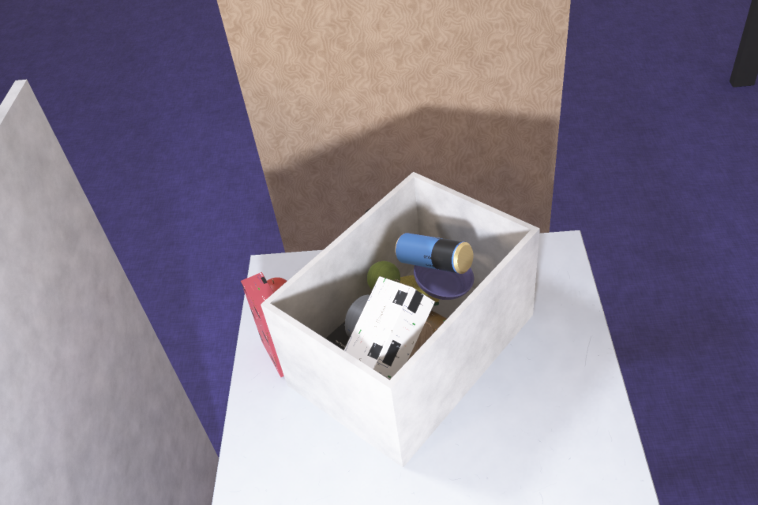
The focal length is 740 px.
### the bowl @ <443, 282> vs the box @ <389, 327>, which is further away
the bowl

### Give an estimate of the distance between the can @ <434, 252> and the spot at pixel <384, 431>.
0.30 m

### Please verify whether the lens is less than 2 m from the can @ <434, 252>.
yes

